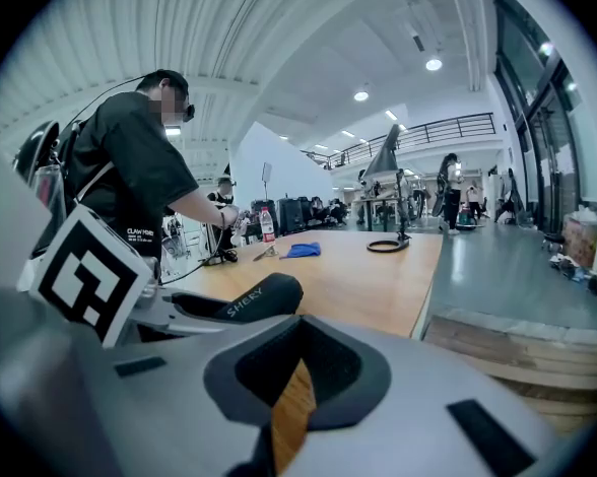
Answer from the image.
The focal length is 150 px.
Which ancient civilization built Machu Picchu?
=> Machu Picchu was built by the Inca.
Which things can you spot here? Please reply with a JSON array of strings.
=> ["wooden table", "blue cloth", "bottle with a red label", "person in a black T-shirt", "black-and-white square marker", "gripper", "ceiling lights", "upper-level railing", "large windows"]
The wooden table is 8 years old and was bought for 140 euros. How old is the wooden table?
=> The wooden table is 8 years old.
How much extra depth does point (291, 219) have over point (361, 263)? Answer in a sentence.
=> Point (291, 219) is more remote from the camera than point (361, 263) by 3.704 m.
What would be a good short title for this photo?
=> Busy Workshop Through a Fisheye Lens
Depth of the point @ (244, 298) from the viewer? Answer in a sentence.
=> In camera coordinates, the point @ (244, 298) has a depth of 0.168 m.
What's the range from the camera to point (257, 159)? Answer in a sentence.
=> In camera coordinates, point (257, 159) has a depth of 3.507 m.
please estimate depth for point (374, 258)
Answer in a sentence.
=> Point (374, 258) is at a depth of 0.482 m.
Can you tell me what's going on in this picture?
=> A person in a black T-shirt and cap stands working at a wooden table in a large, bright, white-ceilinged hall, with other people and equipment in the background.
